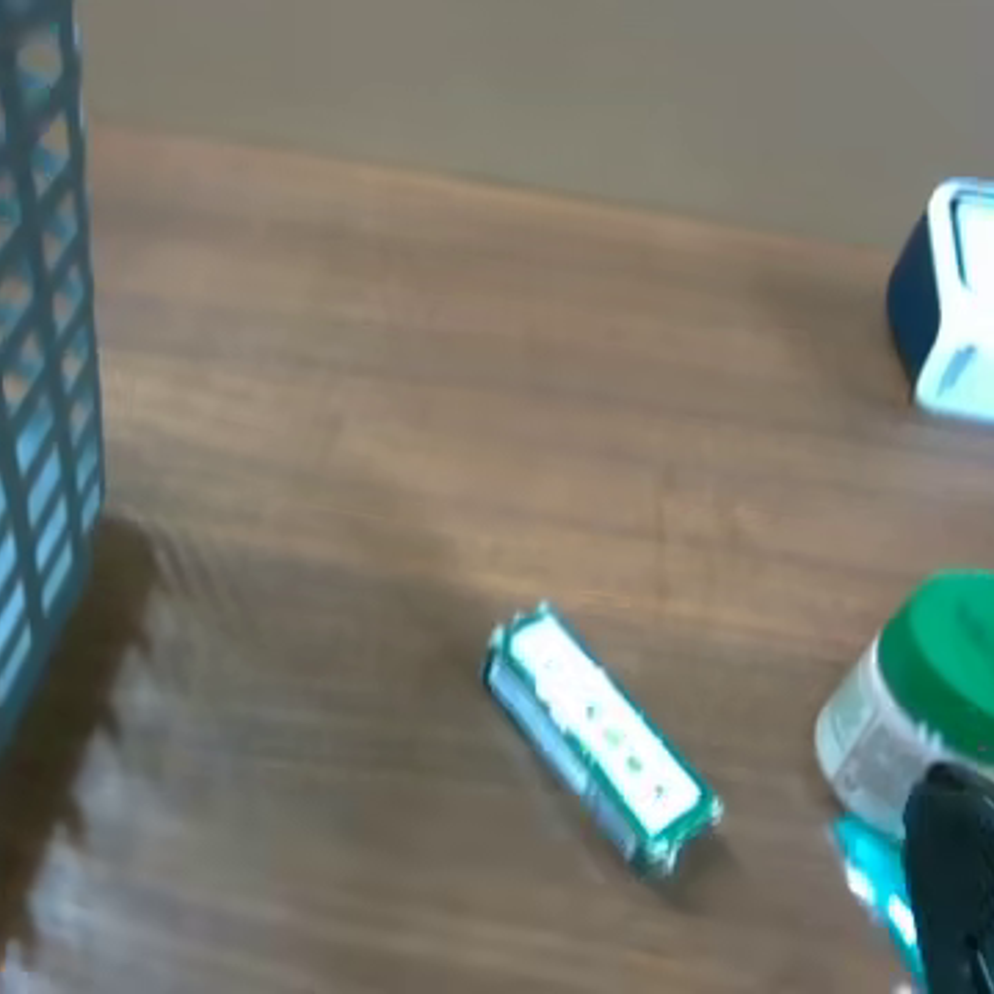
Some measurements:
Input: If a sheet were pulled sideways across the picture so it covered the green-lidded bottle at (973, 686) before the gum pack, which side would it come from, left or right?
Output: right
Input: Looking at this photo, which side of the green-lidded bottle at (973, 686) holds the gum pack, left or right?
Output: left
